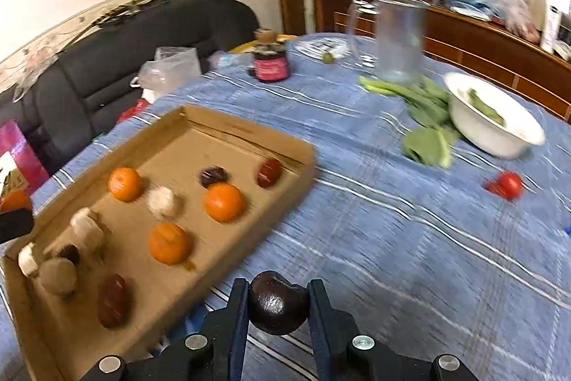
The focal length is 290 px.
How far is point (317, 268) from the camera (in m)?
0.213
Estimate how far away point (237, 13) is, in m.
1.106
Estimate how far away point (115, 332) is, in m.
0.186
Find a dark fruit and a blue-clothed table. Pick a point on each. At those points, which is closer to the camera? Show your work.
Dark fruit: at (278, 304), depth ≈ 10.9 cm
Blue-clothed table: at (419, 264), depth ≈ 20.2 cm
Comparison: 10.9 < 20.2
Closer: dark fruit
